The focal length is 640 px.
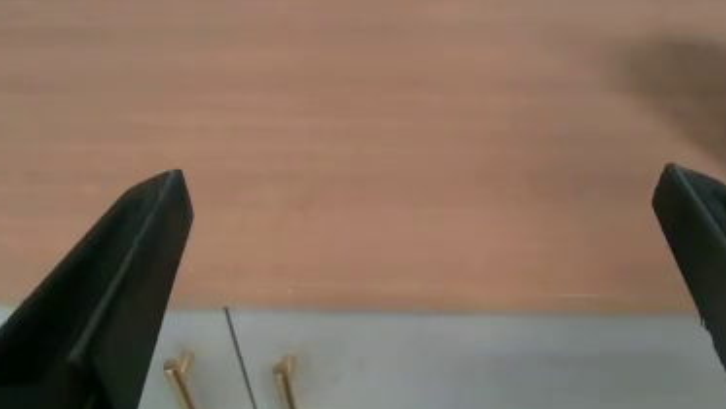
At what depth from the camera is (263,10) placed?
0.702 meters

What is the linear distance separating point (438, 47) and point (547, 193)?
0.227 meters

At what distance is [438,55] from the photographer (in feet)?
2.028

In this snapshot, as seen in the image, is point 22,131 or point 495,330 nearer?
point 495,330

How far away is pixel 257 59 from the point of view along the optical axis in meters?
0.626

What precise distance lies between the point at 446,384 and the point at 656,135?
0.881ft

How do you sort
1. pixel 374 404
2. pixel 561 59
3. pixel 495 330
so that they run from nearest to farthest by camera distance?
1. pixel 495 330
2. pixel 374 404
3. pixel 561 59

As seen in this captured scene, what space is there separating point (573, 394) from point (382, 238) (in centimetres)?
19.4

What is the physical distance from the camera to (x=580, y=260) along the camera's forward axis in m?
0.422

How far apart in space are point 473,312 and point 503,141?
0.580ft

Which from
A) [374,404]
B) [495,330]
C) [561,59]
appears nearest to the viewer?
[495,330]

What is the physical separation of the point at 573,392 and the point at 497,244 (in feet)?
0.455

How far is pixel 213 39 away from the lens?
2.149 ft

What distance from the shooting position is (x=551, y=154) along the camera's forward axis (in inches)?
19.80

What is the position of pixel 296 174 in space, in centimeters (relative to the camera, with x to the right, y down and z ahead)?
(-5.3, -2.4, 49.6)

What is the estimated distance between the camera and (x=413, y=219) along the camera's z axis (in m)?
0.456

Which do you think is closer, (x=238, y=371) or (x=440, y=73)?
(x=238, y=371)

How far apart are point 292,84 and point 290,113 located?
1.82 inches

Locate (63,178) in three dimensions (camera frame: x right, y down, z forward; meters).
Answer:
(-0.239, -0.021, 0.504)

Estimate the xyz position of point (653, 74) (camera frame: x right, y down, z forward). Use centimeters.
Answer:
(27.0, -12.1, 58.4)

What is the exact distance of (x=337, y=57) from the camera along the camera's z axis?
24.44 inches

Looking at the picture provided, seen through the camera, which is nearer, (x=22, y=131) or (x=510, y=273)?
(x=510, y=273)

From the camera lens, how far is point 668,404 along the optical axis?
1.604 feet
